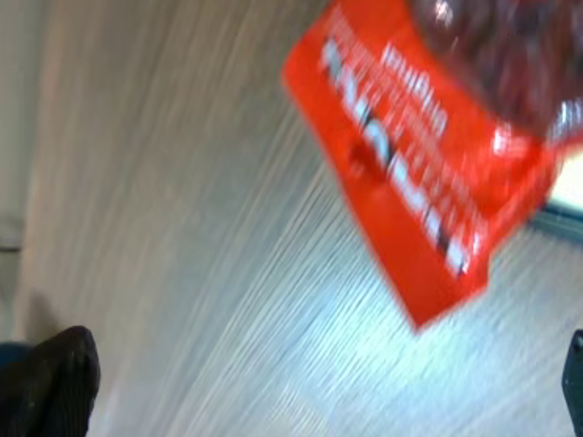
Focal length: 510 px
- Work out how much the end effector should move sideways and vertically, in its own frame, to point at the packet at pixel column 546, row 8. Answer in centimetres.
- 4.7 cm to the right / 5.7 cm up
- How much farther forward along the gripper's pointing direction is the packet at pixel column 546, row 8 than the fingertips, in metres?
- 0.043 m
